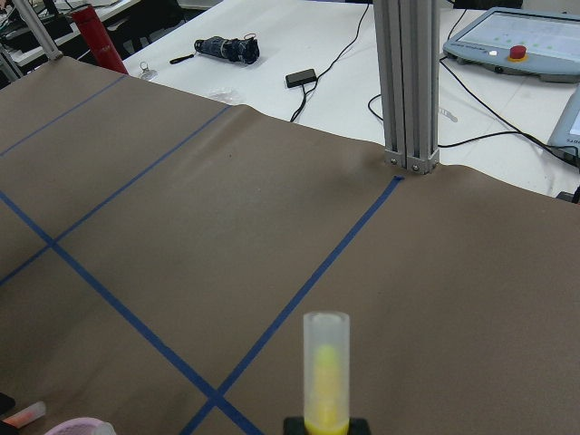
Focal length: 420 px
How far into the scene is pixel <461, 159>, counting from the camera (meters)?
It's 0.715m away.

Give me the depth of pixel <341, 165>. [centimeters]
61.2cm.

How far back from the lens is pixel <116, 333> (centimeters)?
It's about 49.9cm away.

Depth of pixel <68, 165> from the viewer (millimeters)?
That's 805mm.

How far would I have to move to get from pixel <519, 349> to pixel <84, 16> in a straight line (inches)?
Just about 49.6in.

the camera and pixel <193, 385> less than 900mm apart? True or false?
True

